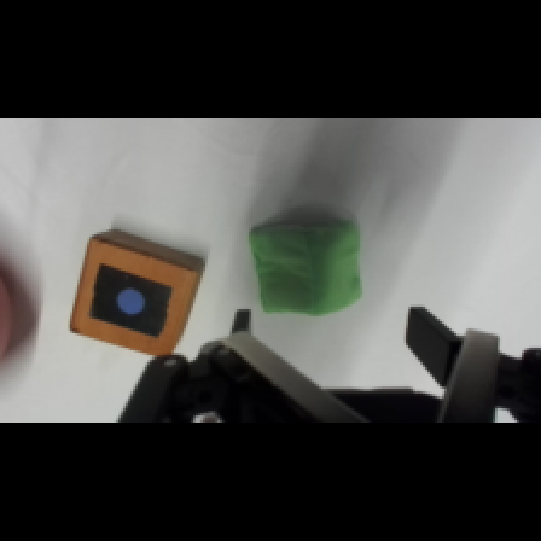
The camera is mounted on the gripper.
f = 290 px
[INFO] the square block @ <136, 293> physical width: 8.7 centimeters
